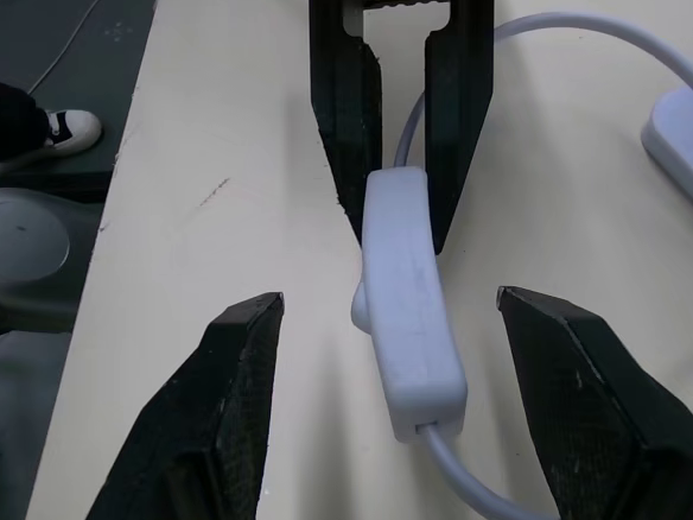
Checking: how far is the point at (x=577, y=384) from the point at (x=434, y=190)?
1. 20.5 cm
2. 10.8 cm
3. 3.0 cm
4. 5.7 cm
4
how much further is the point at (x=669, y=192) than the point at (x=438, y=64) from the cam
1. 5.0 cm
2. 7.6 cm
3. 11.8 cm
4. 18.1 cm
2
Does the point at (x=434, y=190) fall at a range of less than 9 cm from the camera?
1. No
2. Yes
1
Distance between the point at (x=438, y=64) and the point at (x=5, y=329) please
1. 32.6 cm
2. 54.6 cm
1
